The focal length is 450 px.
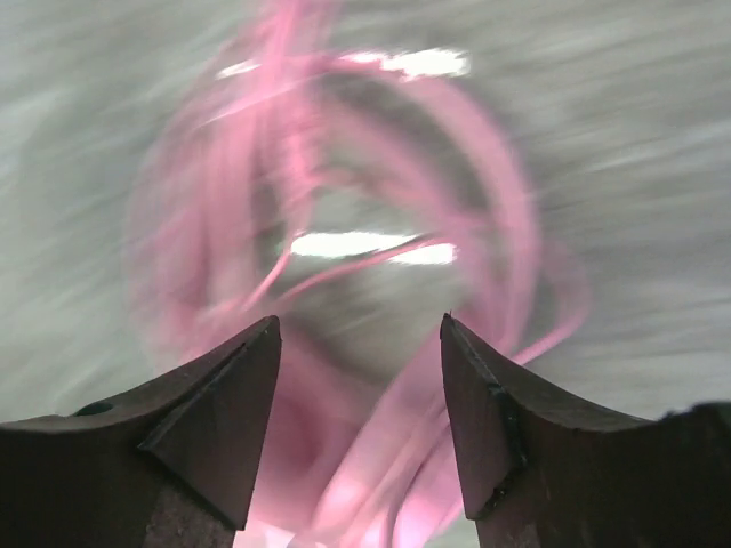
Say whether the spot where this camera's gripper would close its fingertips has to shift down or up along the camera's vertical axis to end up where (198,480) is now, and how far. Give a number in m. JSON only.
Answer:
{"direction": "down", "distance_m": 0.020}

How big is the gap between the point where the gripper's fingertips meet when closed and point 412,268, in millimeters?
86

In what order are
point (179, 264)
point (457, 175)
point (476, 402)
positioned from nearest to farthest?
1. point (476, 402)
2. point (457, 175)
3. point (179, 264)

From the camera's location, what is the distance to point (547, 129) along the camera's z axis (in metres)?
0.187

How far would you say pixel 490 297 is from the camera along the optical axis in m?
0.220

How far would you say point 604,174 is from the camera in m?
0.186

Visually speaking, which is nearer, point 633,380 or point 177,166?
point 633,380

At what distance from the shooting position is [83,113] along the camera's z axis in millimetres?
265

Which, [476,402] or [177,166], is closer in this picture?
[476,402]

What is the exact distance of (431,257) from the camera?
0.223 m

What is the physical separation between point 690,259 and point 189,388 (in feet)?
0.648

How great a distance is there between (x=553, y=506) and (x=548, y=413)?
0.015 m

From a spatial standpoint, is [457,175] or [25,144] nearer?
[457,175]

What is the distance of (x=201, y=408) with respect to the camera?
3.27 inches

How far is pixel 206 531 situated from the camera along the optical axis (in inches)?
3.42

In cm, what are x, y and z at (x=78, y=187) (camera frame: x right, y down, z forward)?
(-19.1, -5.4, 28.7)

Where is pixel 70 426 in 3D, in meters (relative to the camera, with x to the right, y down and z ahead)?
(-0.041, 0.021, 0.060)

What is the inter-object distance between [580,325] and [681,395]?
0.055 m

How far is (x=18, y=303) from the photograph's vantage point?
0.350 m

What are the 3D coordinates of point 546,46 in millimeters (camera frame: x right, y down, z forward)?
(69, -90, 178)

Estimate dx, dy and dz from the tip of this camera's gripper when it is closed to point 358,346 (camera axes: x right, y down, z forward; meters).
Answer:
(-0.004, 0.024, 0.107)

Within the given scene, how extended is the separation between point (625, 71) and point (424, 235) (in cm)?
10.6

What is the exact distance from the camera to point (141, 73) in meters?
0.243

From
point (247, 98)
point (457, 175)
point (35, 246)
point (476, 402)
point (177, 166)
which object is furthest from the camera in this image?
point (35, 246)

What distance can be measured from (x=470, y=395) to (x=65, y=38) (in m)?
0.294

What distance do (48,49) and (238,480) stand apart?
0.930 feet

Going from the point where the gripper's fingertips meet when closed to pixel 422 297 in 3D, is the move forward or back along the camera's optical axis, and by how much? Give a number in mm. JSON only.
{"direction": "forward", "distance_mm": 83}
